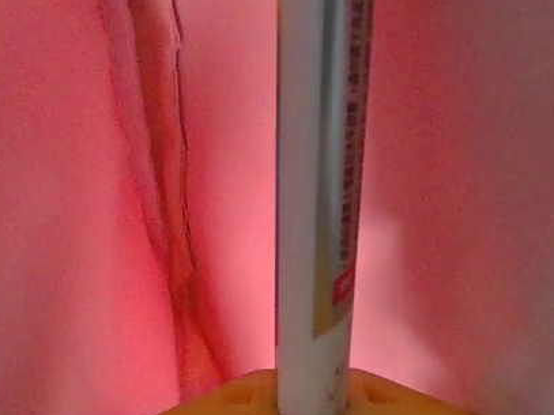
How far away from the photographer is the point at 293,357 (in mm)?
69

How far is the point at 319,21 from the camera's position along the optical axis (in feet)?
0.180

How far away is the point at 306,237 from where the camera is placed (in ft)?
0.211

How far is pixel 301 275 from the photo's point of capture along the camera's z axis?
0.216 feet

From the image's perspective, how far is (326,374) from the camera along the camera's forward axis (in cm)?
6.9

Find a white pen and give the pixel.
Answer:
(316, 139)
